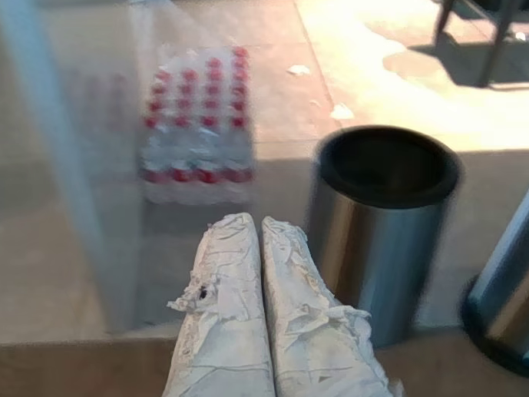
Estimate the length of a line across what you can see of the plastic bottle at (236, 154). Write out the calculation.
Physical size: about 20.1 cm
Opposite edges: (236, 117), (238, 203)
Size in pixels = sqrt((238 - 236)^2 + (203 - 117)^2) = 86 px
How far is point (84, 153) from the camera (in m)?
0.68
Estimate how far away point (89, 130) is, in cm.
70.4
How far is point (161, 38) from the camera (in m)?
1.87
